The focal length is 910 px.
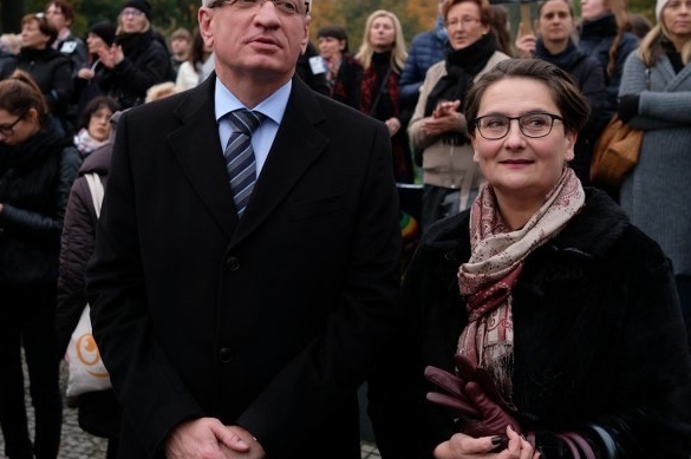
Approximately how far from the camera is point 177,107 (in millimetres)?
2606

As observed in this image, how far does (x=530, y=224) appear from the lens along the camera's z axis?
238cm

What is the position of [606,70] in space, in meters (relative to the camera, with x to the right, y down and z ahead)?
(1.79, -1.09, 6.32)

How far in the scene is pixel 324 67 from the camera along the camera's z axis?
7328 millimetres

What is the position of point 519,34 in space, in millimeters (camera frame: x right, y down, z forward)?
(1204, -1354, 6374)

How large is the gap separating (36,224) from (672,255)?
132 inches

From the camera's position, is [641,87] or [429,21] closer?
[641,87]

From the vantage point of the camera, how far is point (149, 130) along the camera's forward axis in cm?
257

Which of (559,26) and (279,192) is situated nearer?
(279,192)

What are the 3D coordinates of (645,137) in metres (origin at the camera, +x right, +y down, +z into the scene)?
(1.66, -0.51, 5.12)

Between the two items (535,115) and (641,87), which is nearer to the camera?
(535,115)

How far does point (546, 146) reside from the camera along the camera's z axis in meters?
2.40

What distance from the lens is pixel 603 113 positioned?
5560mm

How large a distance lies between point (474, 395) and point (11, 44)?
31.5 ft

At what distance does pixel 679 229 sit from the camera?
198 inches

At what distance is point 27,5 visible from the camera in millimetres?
30624

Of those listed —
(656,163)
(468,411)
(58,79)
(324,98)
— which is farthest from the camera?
(58,79)

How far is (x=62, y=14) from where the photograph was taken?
28.2ft

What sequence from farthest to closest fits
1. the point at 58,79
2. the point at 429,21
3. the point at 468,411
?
1. the point at 429,21
2. the point at 58,79
3. the point at 468,411

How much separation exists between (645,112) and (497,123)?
9.53ft

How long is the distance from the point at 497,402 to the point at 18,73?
375 cm

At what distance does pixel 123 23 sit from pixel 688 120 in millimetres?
5125

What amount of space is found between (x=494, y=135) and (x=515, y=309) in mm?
464
